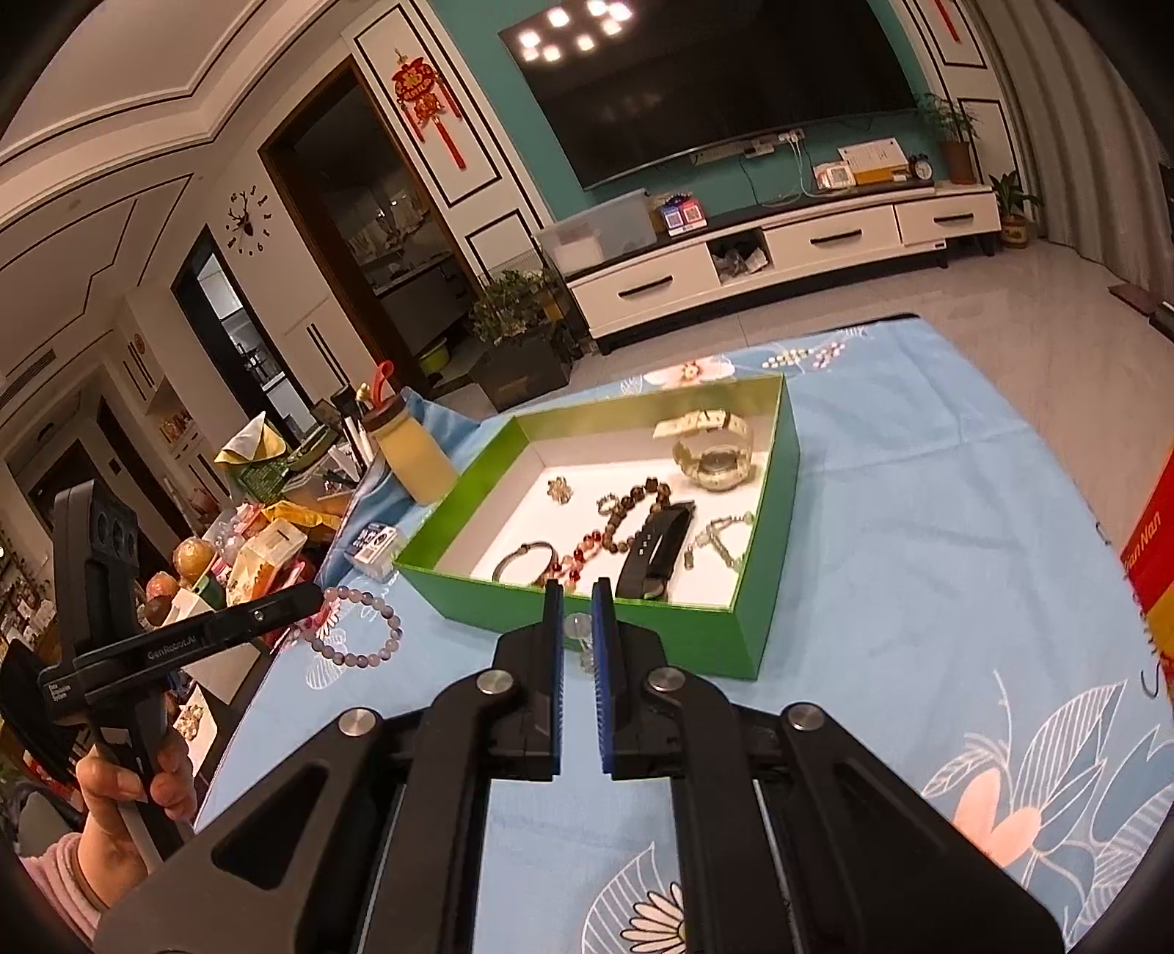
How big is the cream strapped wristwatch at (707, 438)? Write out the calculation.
Real size ≈ 6.8 cm
Edge pixels: (687, 414), (743, 481)
Apparent size = √((743 − 687)² + (481 − 414)²) = 87 px
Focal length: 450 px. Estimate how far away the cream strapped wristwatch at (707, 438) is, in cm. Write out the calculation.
Depth = focal length × real size ÷ apparent size = 450 × 6.8 ÷ 87 = 35.2 cm
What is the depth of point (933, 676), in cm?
16.2
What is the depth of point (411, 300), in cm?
310.3
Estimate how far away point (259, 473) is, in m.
0.639
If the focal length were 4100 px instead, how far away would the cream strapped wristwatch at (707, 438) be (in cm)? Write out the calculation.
Depth = focal length × real size ÷ apparent size = 4100 × 6.8 ÷ 87 = 320.5 cm
